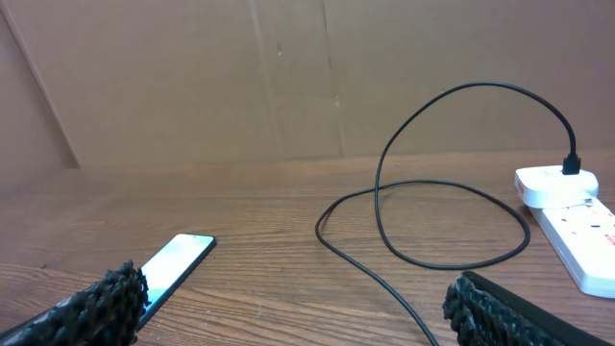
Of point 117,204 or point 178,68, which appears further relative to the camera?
point 178,68

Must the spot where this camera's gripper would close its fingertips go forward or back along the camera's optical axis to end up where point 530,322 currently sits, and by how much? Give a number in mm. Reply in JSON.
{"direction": "back", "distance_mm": 29}

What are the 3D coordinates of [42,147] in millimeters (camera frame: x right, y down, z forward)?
(-774, -70, 913)

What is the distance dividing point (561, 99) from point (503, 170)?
0.505ft

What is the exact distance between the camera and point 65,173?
3.039ft

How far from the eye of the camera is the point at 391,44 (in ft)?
1.772

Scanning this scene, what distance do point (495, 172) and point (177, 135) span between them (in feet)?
2.244

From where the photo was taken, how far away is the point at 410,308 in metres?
0.280

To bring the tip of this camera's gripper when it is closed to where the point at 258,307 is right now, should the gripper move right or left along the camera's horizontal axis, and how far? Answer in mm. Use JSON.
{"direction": "left", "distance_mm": 49}

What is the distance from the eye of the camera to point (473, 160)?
53.6 centimetres

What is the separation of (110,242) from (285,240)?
1.003 feet

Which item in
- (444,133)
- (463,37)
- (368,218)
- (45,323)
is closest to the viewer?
(45,323)

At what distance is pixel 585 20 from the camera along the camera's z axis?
451 millimetres

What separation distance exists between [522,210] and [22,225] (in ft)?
2.937

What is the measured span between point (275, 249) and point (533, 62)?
49.2 centimetres

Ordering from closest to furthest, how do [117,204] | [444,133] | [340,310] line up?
[340,310] < [444,133] < [117,204]

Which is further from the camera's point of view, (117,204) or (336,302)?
(117,204)

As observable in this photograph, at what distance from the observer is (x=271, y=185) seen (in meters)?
0.592

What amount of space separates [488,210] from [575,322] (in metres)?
0.167

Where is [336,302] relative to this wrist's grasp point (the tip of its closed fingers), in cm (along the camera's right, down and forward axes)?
(3.3, 9.9, 22.3)

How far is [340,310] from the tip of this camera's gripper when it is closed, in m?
0.238

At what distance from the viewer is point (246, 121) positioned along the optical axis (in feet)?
2.275

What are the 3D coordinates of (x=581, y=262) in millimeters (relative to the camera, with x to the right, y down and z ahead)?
(251, 83, 280)

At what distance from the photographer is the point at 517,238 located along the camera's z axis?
1.150 feet

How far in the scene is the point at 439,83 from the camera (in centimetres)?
54.1

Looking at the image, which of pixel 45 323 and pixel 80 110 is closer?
pixel 45 323

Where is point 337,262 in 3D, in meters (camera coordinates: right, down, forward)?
(0.039, 0.109, 0.370)
